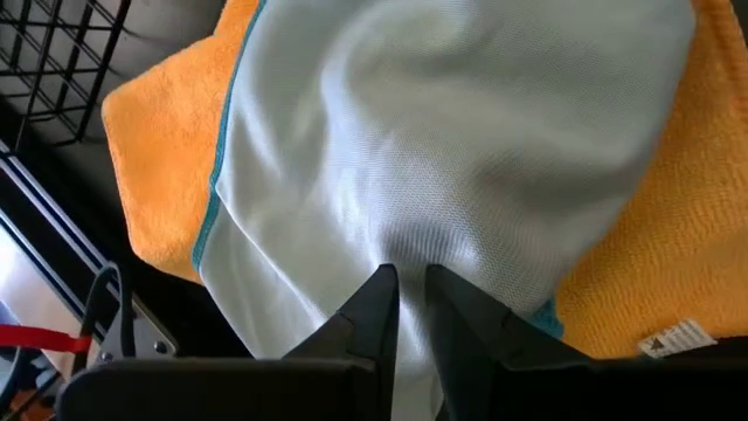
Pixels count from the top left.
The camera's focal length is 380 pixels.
Query: From the tips of the fingers, how far forward along the approach axis is the orange microfiber cloth near (x=663, y=275)? Tell me briefly.
Result: 1.2 inches ahead.
Query: How far left or right of the fingertips is the orange microfiber cloth near (x=663, y=275)? Tell me briefly.
Result: Close to 3.9 inches right.
